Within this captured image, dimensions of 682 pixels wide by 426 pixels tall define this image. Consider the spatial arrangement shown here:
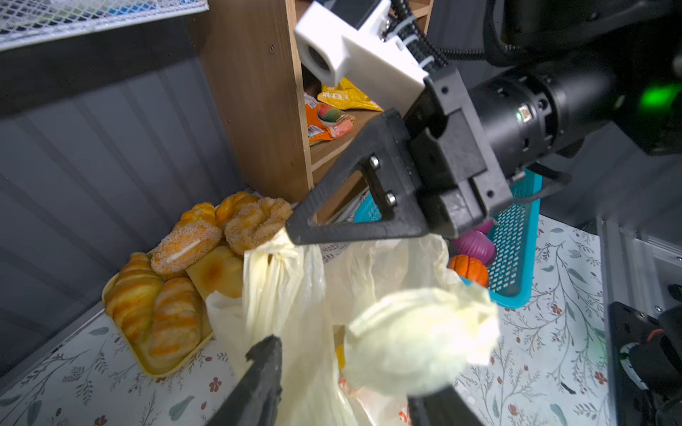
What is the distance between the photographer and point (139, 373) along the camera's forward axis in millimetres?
348

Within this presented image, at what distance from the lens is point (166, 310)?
0.355 m

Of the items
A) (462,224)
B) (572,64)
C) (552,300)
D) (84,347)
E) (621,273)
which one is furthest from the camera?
(621,273)

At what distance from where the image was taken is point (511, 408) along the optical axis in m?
0.324

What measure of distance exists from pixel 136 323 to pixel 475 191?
477 millimetres

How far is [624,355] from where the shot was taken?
35.4 centimetres

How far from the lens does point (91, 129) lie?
13.33 inches

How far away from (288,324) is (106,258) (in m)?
0.481

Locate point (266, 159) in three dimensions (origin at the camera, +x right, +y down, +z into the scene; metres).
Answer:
(-0.139, -0.095, 0.447)

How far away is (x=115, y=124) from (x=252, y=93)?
0.211 m

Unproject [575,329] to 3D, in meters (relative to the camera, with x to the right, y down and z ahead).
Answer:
(0.380, 0.177, 0.386)

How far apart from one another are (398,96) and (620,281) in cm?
59.8

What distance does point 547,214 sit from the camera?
0.594 meters

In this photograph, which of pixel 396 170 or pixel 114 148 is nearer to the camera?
pixel 396 170

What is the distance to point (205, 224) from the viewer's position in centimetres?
42.4

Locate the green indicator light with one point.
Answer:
(661, 98)

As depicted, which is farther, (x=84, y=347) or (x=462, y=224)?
(x=84, y=347)

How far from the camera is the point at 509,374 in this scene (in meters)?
0.348
